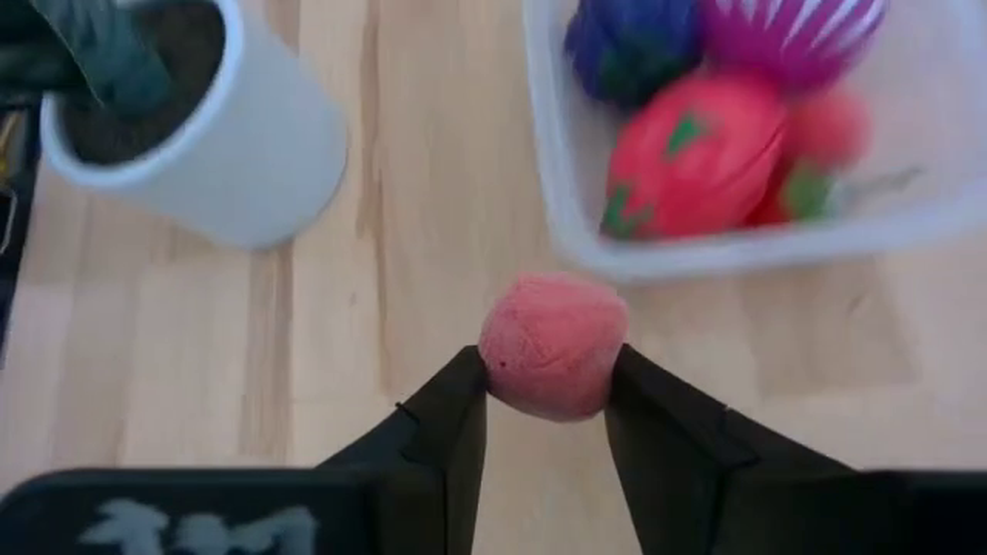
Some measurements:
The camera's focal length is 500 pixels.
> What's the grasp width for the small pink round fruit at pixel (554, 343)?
Roughly 2.7 cm.
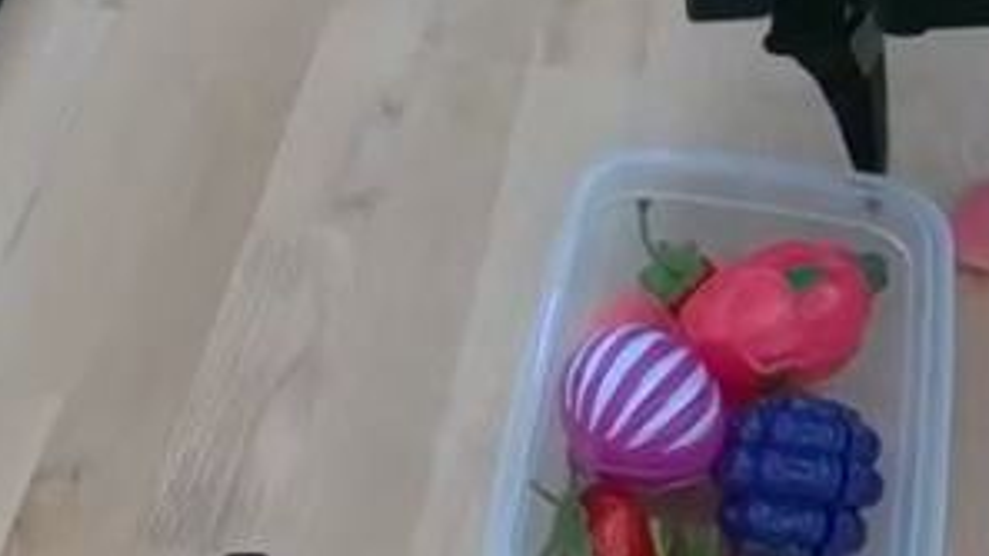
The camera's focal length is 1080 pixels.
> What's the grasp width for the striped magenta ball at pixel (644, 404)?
Roughly 5.0 cm.
